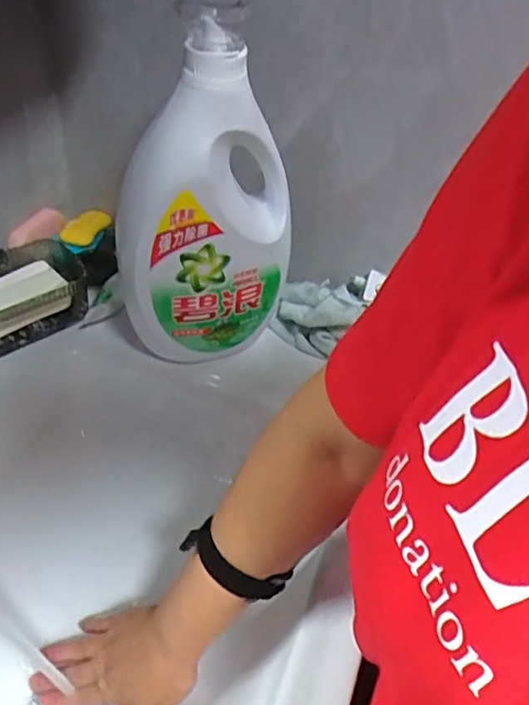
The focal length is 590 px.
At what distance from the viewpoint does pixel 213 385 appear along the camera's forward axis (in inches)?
25.68

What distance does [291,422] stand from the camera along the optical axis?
38.2 cm

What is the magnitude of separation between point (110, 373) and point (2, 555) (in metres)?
0.212

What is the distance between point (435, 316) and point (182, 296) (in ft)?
1.145

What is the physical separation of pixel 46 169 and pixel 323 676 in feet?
2.077

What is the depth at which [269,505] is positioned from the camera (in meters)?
0.396

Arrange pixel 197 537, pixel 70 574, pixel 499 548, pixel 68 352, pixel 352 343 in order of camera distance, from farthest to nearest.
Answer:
pixel 68 352 → pixel 70 574 → pixel 197 537 → pixel 352 343 → pixel 499 548

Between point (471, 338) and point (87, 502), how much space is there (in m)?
0.478

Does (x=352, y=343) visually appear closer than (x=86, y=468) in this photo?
Yes

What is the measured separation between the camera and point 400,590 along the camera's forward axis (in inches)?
9.03

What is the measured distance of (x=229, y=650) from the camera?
50.4 cm

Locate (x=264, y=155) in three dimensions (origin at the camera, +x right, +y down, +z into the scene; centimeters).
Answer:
(-0.1, -17.8, 54.7)

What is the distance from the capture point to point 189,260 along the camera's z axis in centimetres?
55.0

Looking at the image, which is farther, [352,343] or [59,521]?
[59,521]

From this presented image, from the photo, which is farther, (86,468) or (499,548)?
(86,468)

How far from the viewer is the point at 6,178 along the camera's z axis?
0.696m

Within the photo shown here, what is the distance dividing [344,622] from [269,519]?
13.0 centimetres

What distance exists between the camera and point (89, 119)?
2.234ft

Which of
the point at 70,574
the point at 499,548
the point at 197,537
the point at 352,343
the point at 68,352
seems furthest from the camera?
the point at 68,352

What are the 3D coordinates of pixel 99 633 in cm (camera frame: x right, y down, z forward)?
(-15.0, 25.6, 51.7)

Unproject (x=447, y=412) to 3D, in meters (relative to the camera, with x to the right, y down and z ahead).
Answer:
(0.070, 0.023, 0.227)

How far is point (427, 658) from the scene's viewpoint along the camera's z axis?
21.1 centimetres

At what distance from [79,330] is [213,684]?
390 mm
